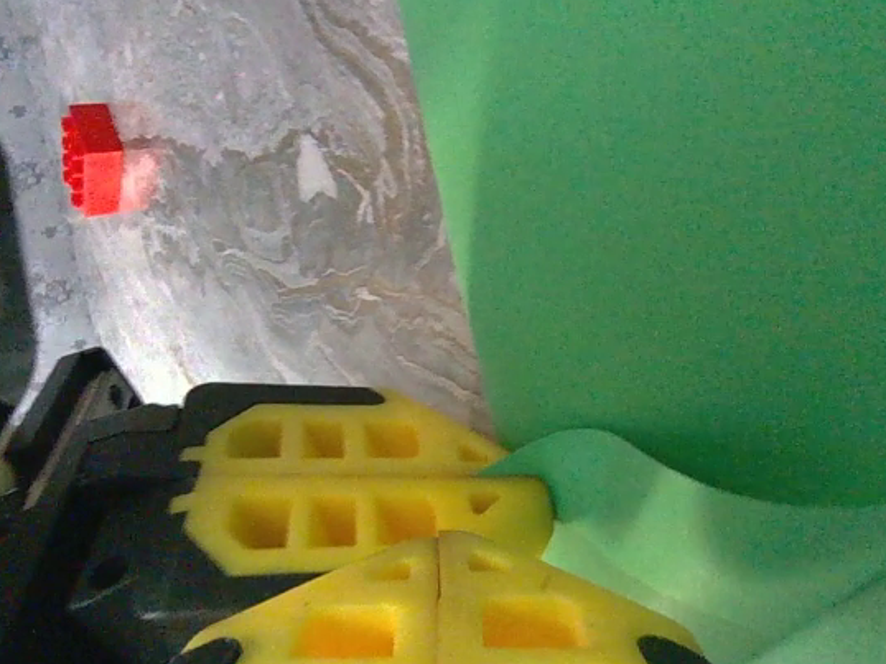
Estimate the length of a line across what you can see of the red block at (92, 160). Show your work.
Physical size ~ 6.5 cm
Edges: (92, 104), (92, 215)
Size in the image = 215 - 104 = 111 px
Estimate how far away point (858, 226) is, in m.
0.071
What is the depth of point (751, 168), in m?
0.079
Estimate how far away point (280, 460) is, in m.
0.115
